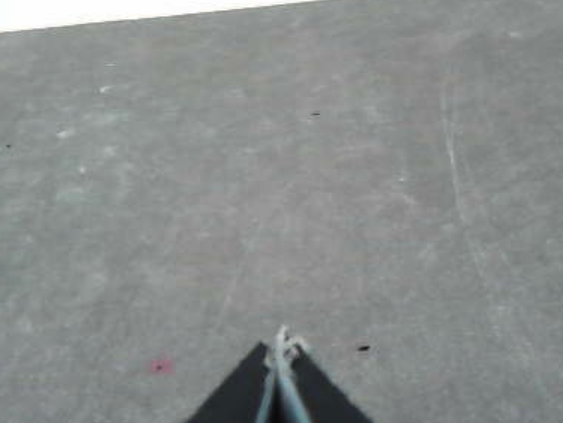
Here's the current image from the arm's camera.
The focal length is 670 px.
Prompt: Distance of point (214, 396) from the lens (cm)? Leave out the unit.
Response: 10

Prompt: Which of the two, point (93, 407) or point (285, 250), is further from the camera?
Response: point (285, 250)

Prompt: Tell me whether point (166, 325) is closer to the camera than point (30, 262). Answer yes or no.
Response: yes

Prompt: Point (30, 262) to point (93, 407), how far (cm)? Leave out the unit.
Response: 12

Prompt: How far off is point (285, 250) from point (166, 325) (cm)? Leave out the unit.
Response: 8

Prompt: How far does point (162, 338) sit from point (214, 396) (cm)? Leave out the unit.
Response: 22

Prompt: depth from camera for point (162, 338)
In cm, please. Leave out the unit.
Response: 31

